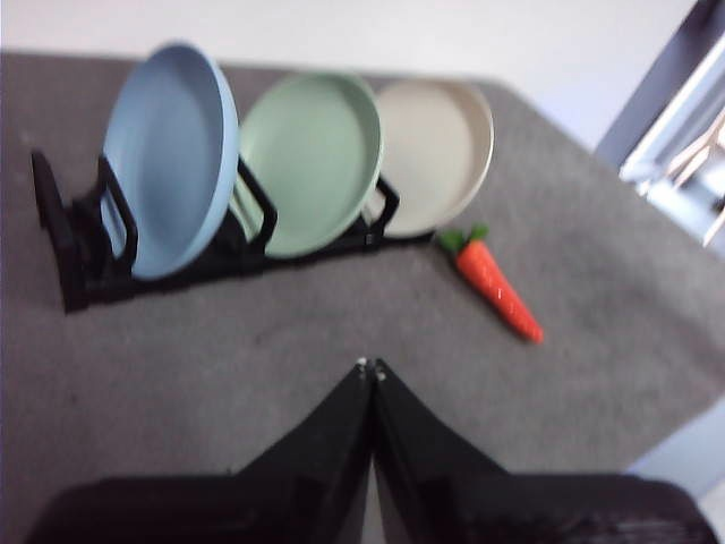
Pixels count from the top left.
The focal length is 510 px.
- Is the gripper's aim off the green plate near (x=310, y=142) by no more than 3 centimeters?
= no
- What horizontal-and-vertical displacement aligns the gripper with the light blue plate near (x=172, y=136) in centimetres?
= left by 17.2, then up by 2.6
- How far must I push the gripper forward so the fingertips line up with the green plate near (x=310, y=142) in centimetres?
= 43.6
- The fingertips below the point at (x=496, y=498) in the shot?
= no
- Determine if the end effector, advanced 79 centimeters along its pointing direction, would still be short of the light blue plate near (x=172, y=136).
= no
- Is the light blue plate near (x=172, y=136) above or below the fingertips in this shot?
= above
